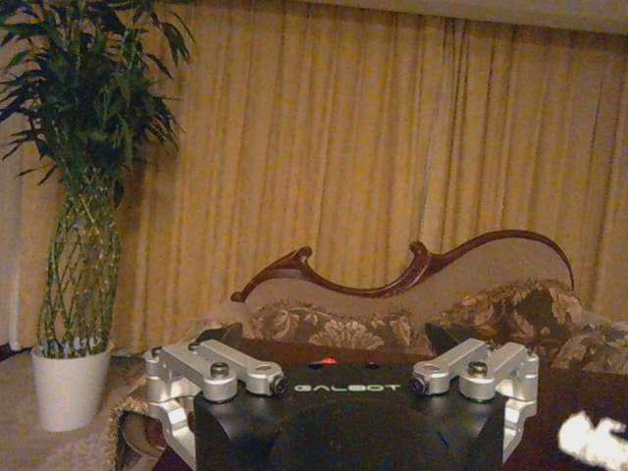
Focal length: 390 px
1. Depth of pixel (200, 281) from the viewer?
96.0 inches.
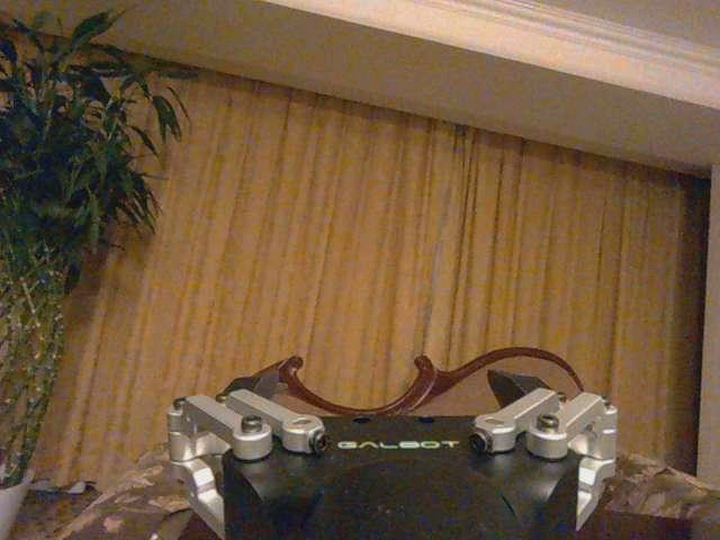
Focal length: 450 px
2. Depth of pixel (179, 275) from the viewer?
91.4 inches.
